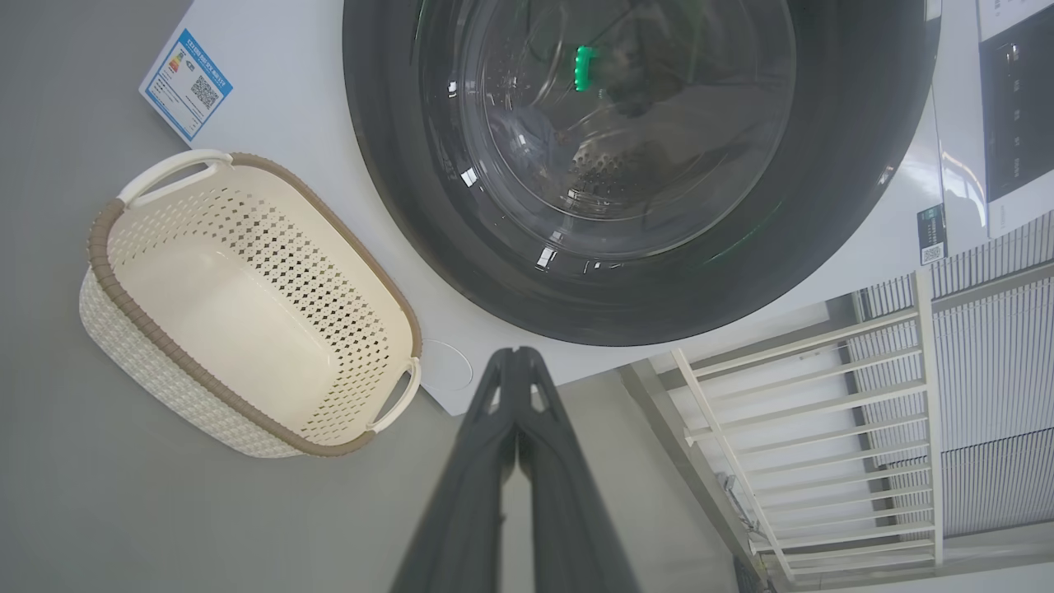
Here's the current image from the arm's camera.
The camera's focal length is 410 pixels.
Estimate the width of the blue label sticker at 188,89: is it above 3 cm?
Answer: Yes
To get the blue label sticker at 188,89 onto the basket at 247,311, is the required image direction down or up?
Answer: Down
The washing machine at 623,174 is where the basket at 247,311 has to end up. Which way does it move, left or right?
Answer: Right
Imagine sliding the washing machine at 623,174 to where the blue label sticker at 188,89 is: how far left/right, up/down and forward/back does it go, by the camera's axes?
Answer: 46.2 cm to the left, 9.7 cm up and 0.0 cm forward
